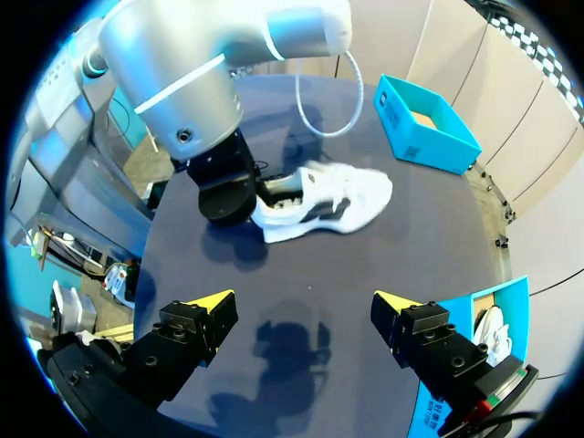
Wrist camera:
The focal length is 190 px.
I'd like the distance from the camera to pixel [395, 154]. Use millimetres. Return JSON.
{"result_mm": 502}

Next: the white shoe at [319, 205] or pixel [458, 147], which is closer to the camera? Return JSON.
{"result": "white shoe at [319, 205]"}

Estimate the distance from the camera to pixel [249, 271]. Use millimetres. Return JSON.
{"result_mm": 348}

What is the depth value of pixel [370, 211]? Use millimetres. Return JSON.
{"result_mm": 366}

